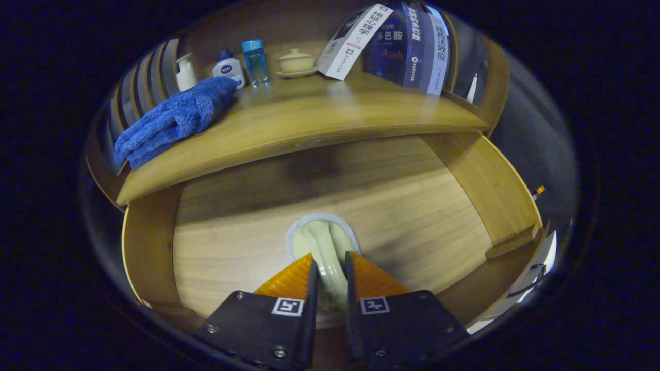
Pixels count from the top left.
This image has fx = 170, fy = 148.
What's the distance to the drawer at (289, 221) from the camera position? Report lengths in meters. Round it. 0.18 m.
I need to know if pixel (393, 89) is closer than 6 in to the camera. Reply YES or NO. NO.
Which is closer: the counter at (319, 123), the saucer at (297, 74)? The counter.
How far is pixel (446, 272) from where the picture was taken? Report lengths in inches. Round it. 6 in.
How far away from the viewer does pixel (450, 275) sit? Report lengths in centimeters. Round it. 14 cm.
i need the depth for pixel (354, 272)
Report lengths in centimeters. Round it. 10 cm.
